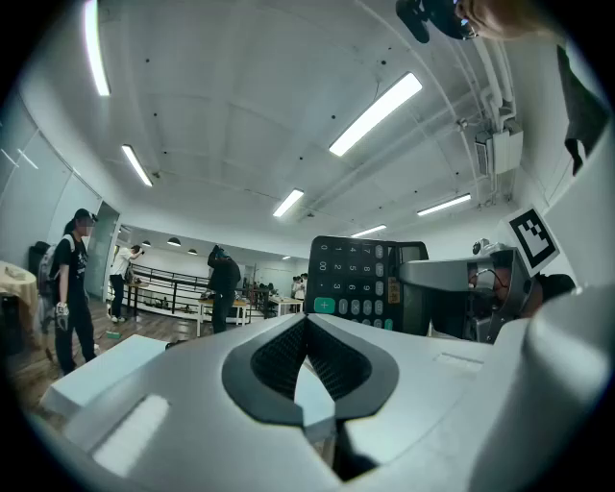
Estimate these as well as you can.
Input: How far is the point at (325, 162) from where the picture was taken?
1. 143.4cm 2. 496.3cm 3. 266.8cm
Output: 3. 266.8cm
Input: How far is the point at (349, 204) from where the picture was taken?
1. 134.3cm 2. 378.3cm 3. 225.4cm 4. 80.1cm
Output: 2. 378.3cm
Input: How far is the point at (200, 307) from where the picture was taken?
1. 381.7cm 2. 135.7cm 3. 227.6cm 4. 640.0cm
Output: 3. 227.6cm
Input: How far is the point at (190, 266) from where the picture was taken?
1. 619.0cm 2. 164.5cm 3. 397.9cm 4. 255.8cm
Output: 1. 619.0cm
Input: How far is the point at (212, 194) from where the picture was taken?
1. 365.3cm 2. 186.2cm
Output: 1. 365.3cm
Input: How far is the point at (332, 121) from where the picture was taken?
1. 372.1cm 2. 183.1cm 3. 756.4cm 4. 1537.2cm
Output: 2. 183.1cm
